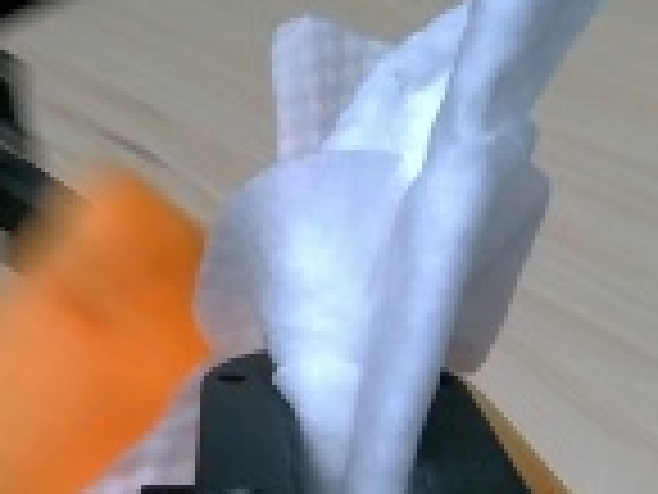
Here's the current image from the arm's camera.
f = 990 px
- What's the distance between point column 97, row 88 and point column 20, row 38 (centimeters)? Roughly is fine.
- 9 centimeters.
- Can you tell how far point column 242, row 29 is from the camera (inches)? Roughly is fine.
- 21 inches.
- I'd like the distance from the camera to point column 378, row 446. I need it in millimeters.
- 84 millimeters.
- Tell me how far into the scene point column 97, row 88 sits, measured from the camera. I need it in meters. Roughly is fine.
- 0.50 meters.
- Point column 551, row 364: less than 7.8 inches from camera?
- No.
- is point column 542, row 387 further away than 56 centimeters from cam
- No.
